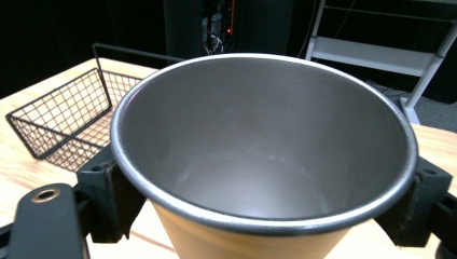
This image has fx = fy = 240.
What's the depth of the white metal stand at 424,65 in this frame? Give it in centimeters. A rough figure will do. From the viewpoint of this photo, the white metal stand at 424,65 is 142 centimeters away.
